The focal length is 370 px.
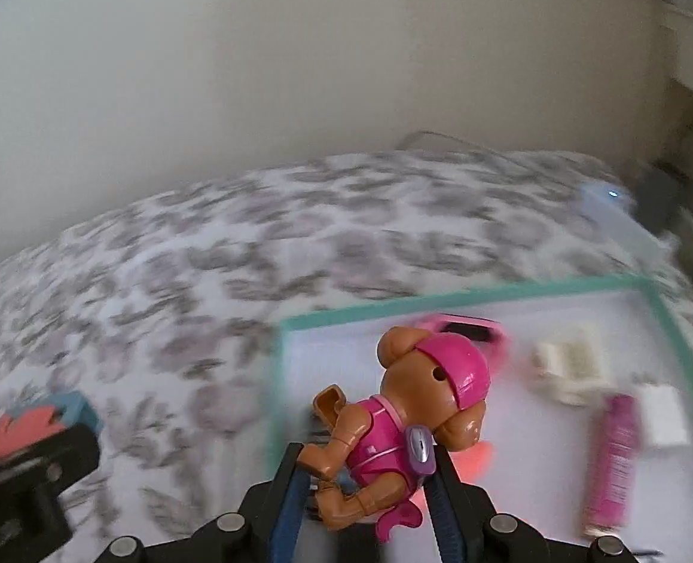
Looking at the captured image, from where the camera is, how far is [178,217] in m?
0.45

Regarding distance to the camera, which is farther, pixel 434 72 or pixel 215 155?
pixel 215 155

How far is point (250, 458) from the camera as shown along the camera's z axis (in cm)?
21.3

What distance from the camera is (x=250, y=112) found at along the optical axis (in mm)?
470

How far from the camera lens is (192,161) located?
0.51 metres

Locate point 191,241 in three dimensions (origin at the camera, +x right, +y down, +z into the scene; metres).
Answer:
(-0.176, -0.052, 0.395)

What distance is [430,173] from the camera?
416 millimetres

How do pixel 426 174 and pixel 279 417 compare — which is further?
pixel 426 174

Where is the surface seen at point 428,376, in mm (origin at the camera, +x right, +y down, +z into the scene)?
(26, 30, 112)

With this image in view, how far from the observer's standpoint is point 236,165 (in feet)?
1.70

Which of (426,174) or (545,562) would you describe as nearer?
(545,562)

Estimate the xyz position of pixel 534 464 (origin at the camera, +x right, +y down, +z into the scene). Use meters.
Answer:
(0.112, 0.103, 0.177)

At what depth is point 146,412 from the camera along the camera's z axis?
0.25 m

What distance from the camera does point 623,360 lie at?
0.696ft

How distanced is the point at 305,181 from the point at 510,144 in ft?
0.95

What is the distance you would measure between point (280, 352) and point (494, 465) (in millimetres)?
151

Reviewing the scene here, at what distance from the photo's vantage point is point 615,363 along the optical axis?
212 millimetres

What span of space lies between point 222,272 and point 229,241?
49mm

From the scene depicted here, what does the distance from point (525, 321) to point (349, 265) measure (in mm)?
154

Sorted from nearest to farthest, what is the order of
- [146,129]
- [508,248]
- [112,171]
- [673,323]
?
[673,323] < [508,248] < [146,129] < [112,171]

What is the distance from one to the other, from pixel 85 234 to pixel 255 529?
24.67 inches

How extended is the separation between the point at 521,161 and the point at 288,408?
405mm

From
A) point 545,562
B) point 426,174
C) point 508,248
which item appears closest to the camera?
point 545,562
